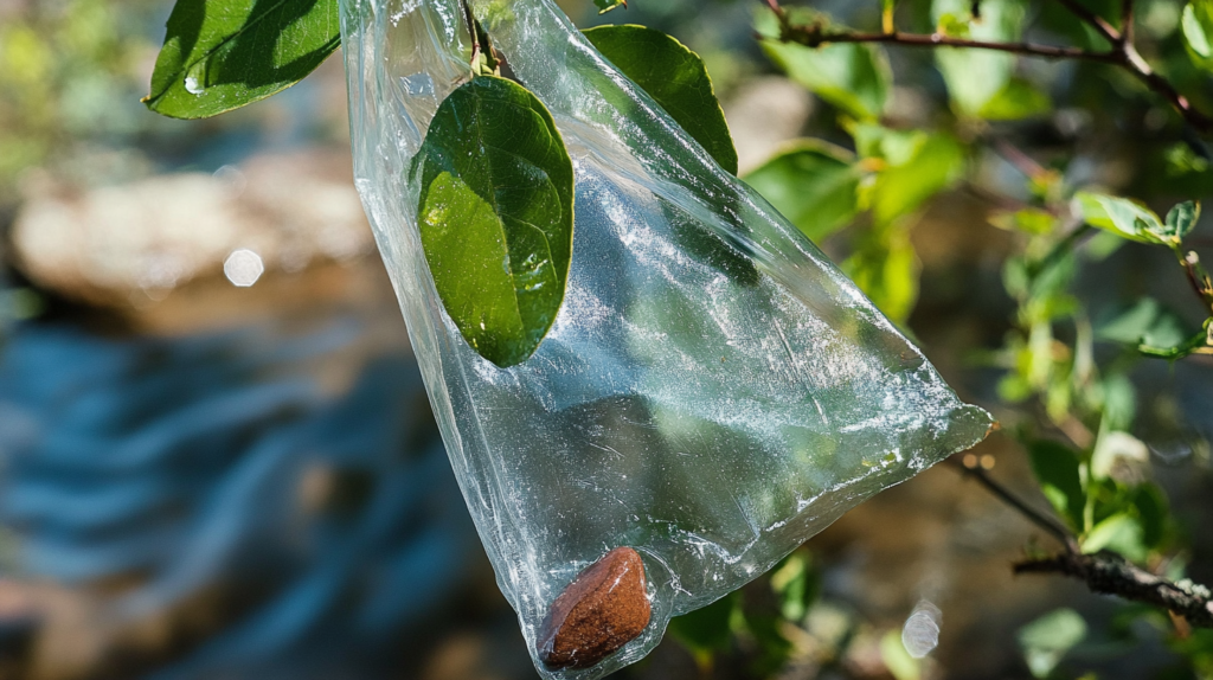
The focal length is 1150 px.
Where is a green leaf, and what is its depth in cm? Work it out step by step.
Location: (495, 215)
Edges: (486, 76), (507, 365)
Size in the image = √((507 − 486)² + (365 − 76)²) = 290 px
True size ≈ 4.8 cm
Distance = focal length × true size / size in the image = 1150 × 4.8 / 290 = 19.0 cm
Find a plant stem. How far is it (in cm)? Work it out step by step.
Location: (1018, 505)
Edges: (949, 459), (1077, 545)
Size in the image = √((1077 − 949)² + (545 − 459)²) = 154 px
True size ≈ 3.9 cm
Distance = focal length × true size / size in the image = 1150 × 3.9 / 154 = 29.1 cm
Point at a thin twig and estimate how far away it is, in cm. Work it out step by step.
Location: (947, 42)
Edges: (789, 34), (1118, 56)
Size in the image = √((1118 − 789)² + (56 − 34)²) = 330 px
True size ≈ 7.6 cm
Distance = focal length × true size / size in the image = 1150 × 7.6 / 330 = 26.5 cm
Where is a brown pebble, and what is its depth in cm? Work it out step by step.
Location: (596, 613)
Edges: (547, 666), (642, 562)
Size in the image = √((642 − 547)² + (666 − 562)²) = 141 px
True size ≈ 2.6 cm
Distance = focal length × true size / size in the image = 1150 × 2.6 / 141 = 21.2 cm
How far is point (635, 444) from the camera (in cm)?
22.2
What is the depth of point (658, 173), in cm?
21.8
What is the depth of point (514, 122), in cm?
19.0
